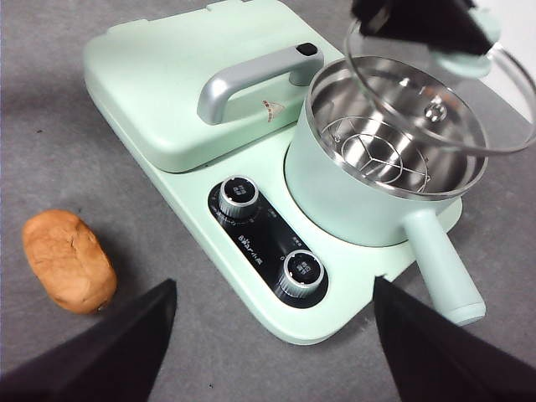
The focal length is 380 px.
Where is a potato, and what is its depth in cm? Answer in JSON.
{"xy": [68, 259], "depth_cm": 29.0}
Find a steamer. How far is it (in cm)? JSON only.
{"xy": [351, 196], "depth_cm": 29.2}
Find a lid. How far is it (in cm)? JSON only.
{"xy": [506, 105], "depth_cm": 62.1}
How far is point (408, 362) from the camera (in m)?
0.097
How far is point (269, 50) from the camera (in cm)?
41.0
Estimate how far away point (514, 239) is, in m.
0.461
